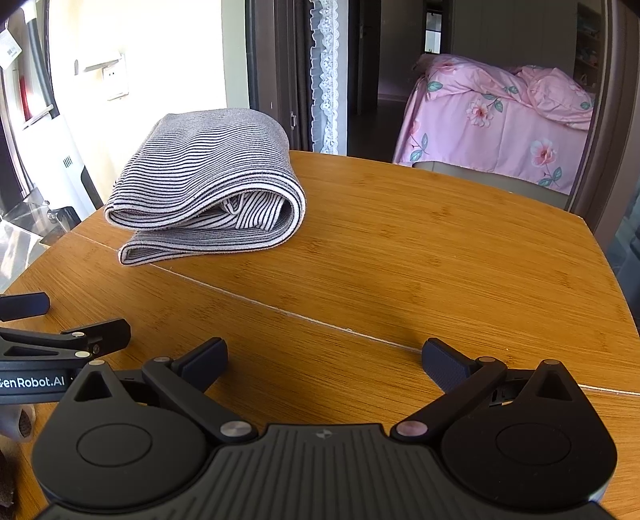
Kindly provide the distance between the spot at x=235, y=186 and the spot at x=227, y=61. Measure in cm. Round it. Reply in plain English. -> 44 cm or so.
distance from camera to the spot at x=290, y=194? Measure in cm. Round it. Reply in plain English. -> I'd estimate 20 cm.
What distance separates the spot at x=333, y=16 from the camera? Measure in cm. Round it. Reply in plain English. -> It's roughly 57 cm from the lens.
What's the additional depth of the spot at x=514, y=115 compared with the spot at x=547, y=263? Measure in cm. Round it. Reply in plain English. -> Estimated 61 cm.
